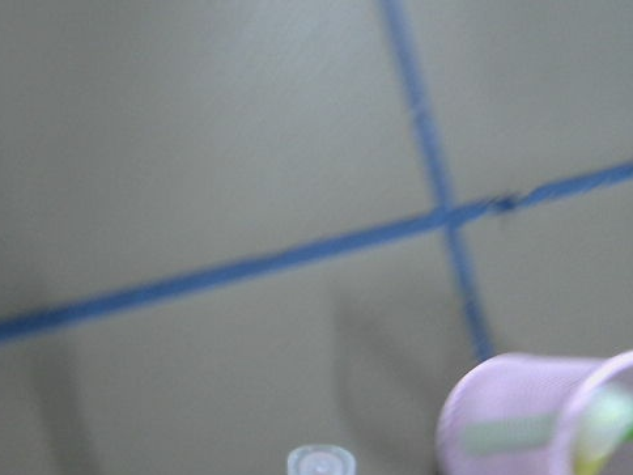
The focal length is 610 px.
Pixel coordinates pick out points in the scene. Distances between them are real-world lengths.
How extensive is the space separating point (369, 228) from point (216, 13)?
135mm

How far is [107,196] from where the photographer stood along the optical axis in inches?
11.17

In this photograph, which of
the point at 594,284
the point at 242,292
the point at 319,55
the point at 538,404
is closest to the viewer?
the point at 538,404

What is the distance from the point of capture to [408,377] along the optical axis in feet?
1.015

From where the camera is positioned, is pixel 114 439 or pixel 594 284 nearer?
pixel 114 439

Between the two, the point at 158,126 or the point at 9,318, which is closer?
the point at 9,318

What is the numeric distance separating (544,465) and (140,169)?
0.215 meters

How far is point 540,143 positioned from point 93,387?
268 millimetres

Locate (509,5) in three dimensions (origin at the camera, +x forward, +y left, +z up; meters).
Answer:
(0.355, -0.110, 0.133)

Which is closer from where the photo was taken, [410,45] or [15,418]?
[15,418]

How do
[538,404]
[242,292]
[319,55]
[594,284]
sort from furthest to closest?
[594,284] → [319,55] → [242,292] → [538,404]

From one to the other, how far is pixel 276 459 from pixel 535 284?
16.5cm

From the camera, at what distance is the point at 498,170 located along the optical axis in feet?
1.112

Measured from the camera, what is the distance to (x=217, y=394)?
28.4cm

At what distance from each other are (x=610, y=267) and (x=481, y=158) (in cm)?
9.5

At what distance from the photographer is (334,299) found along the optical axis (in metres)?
0.305

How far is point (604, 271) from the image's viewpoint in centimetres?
34.7

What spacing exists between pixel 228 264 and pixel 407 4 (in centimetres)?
17.5

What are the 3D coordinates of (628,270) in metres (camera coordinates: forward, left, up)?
(0.351, -0.174, -0.018)

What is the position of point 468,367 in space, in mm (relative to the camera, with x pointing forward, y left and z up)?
(319, -78, -67)

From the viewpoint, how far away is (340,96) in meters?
0.321

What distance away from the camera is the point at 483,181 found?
1.100ft

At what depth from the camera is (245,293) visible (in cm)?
29.4
